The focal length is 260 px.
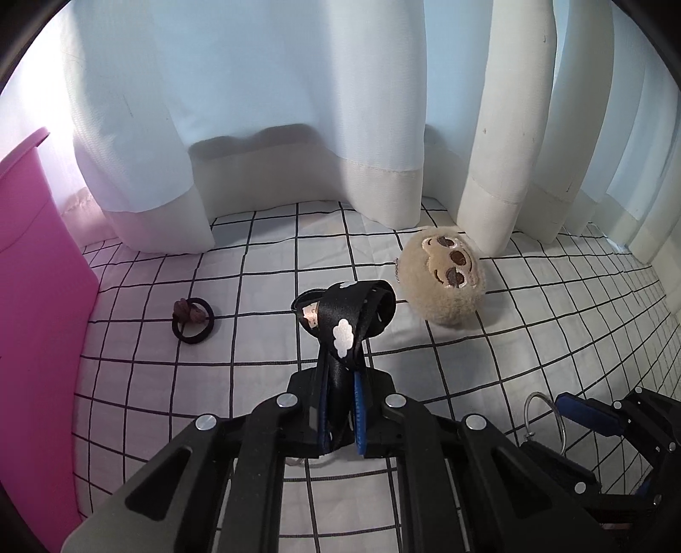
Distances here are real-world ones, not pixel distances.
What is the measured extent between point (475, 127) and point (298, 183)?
0.618 ft

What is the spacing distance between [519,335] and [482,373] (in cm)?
5.4

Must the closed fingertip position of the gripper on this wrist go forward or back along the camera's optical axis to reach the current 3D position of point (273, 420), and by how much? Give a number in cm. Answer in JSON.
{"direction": "back", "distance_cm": 6.1}

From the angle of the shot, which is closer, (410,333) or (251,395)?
(251,395)

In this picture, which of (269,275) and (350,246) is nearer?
(269,275)

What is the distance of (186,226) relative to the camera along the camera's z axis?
7.95 inches

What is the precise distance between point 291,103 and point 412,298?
0.651 feet

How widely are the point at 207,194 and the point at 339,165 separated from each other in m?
0.143

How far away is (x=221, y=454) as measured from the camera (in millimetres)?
60

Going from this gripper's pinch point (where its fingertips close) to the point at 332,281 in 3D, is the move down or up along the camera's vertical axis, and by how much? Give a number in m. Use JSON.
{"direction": "up", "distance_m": 0.037}

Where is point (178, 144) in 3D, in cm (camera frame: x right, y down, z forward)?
(-13.2, -11.3, 15.9)

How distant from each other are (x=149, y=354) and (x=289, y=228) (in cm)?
17.4

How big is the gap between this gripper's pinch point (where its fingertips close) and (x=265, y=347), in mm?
67

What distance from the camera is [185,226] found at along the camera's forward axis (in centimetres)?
20.1

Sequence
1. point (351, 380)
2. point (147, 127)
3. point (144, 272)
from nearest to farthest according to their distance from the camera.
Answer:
point (351, 380)
point (147, 127)
point (144, 272)

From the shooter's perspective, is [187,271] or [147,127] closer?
[147,127]

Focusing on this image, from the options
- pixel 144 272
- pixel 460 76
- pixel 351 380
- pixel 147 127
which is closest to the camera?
pixel 351 380

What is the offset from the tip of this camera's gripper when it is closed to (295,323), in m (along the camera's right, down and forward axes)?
(-0.032, -0.007, 0.053)

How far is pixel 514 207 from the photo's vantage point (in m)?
0.183

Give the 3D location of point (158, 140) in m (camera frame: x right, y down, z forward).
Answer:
(-0.137, -0.109, 0.138)

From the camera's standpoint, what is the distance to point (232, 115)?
0.190 meters

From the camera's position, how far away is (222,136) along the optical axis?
203mm

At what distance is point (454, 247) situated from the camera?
0.583 feet

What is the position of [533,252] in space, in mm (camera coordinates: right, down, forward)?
(223, -38, 240)

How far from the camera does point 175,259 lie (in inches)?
8.78

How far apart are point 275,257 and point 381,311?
5.62 inches

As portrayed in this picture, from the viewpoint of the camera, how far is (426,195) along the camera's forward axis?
0.290 metres
